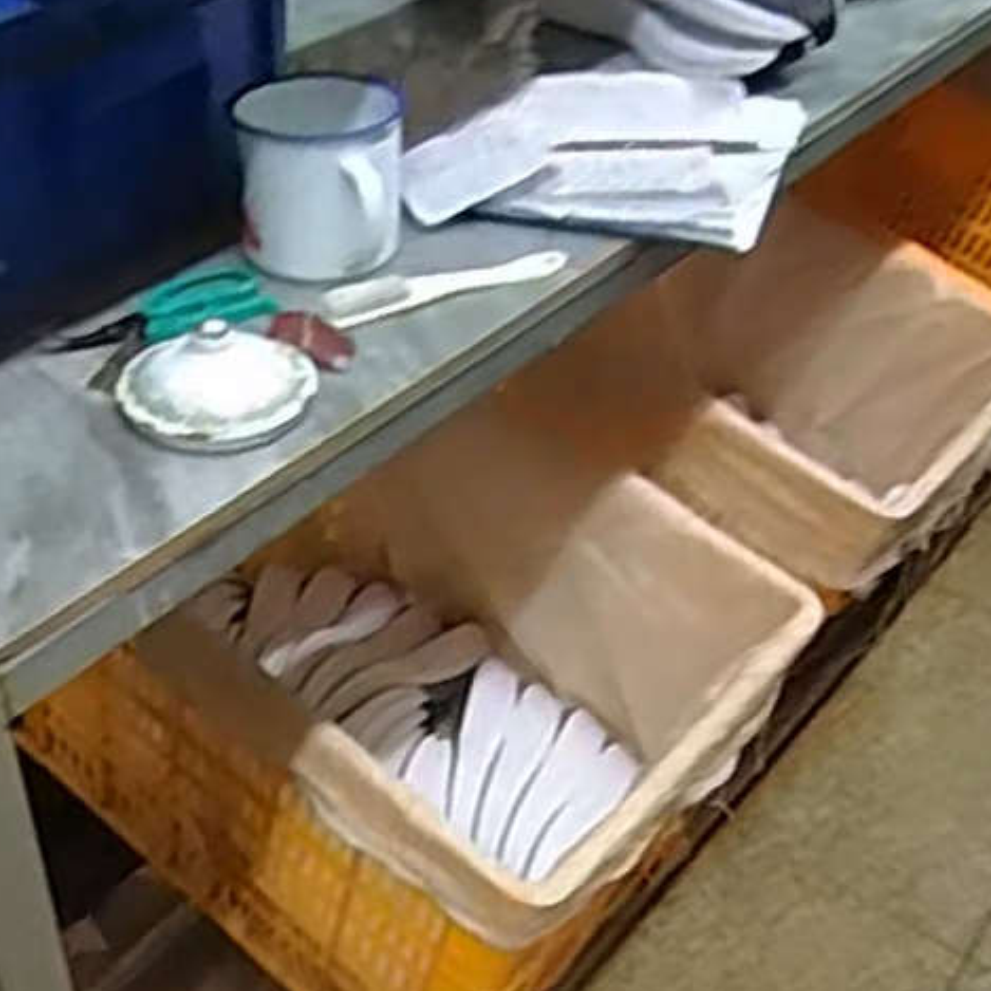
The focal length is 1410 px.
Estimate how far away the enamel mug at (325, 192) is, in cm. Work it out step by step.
Opposite edges: (314, 73), (314, 284)
True size parallel to the image plane ≈ 12.9 cm
Size in pixels = 284 - 73 = 211 px
Depth = focal length · true size / size in pixels = 1410 · 12.9 / 211 = 86.2 cm
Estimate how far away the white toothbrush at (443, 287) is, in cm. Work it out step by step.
Opposite edges: (321, 315), (563, 251)
True size parallel to the image plane ≈ 15.1 cm
Size in pixels = √((563 - 321)² + (315 - 251)²) = 250 px
Depth = focal length · true size / size in pixels = 1410 · 15.1 / 250 = 85.2 cm
